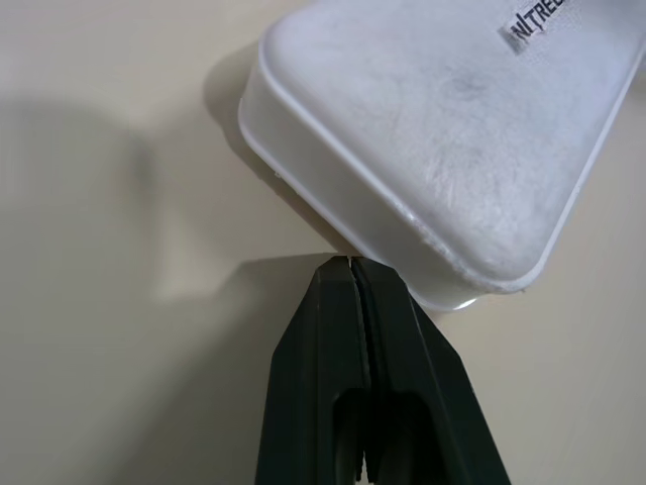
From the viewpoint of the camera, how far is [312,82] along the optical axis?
0.081m

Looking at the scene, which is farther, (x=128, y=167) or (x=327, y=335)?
(x=128, y=167)

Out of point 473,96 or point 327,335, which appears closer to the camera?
point 327,335

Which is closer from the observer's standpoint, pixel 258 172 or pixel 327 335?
pixel 327 335

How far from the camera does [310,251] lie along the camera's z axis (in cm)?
10.4

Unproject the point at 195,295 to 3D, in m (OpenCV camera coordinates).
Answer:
(-0.029, 0.012, 0.091)

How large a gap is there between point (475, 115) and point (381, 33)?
29mm

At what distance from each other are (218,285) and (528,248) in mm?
69

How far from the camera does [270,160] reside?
9.5 centimetres

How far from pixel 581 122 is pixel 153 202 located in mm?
115

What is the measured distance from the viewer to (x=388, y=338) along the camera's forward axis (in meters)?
0.063

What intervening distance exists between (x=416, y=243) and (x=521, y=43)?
0.070m

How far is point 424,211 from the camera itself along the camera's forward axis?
81 millimetres

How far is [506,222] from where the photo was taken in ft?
0.275

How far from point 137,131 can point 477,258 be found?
0.086 m

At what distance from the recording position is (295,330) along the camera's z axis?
68 mm

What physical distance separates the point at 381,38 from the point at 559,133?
0.173 ft

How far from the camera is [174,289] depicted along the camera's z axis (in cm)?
9.0

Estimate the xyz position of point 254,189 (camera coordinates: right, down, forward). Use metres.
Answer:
(-0.018, -0.014, 0.104)

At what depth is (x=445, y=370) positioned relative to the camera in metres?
0.062

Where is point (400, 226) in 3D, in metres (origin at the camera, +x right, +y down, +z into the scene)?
(0.017, -0.004, 0.085)
